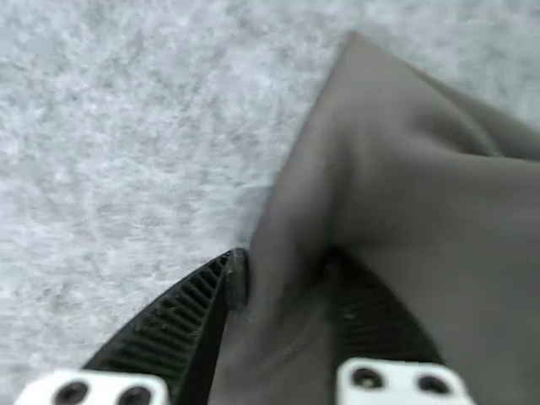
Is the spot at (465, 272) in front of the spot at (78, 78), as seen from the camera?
no
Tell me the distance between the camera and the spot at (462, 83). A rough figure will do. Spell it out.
eleven centimetres
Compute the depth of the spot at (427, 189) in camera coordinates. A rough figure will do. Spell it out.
eleven centimetres
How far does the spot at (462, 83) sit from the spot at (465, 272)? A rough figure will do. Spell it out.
six centimetres
